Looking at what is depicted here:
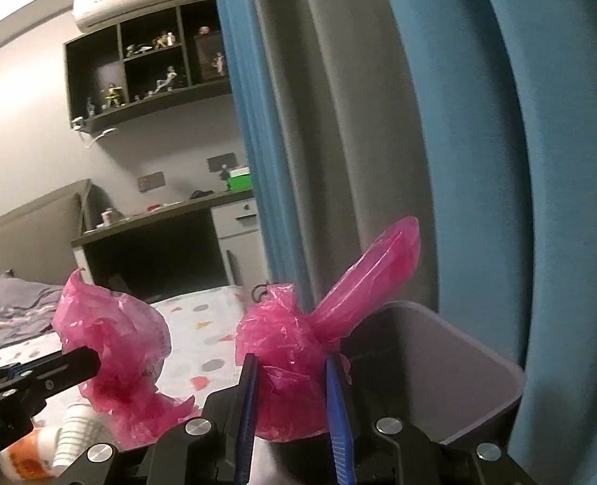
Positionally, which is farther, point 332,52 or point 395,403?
point 395,403

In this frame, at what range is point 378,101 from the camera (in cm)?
36.5

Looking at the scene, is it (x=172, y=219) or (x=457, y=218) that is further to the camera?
(x=172, y=219)

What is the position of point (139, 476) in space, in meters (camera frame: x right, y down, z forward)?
(-0.038, 0.054, 0.057)

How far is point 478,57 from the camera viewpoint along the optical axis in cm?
21.0

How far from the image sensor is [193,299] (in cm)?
68.4

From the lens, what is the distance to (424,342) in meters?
0.385

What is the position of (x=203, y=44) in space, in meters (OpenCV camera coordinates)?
(-0.526, -1.161, 1.616)

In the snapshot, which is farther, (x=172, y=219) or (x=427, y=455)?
(x=172, y=219)

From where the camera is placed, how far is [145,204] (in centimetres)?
190.9

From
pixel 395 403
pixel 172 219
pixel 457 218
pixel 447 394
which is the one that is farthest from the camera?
pixel 172 219

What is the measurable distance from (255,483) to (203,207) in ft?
4.426

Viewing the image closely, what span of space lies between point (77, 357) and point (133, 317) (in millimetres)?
42

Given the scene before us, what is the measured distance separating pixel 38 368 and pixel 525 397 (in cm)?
33.6

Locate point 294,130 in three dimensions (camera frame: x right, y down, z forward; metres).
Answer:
(-0.005, -0.168, 0.479)

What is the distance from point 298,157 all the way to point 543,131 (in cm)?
35.9

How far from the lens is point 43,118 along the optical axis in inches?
62.94

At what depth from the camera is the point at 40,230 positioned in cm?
153.8

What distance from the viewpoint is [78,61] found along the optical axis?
1.485 m

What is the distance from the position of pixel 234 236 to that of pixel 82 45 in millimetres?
1553

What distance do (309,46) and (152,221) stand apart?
1220mm

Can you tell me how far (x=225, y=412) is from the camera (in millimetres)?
81

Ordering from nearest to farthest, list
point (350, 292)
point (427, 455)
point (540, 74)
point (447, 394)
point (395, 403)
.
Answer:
point (427, 455)
point (350, 292)
point (540, 74)
point (447, 394)
point (395, 403)
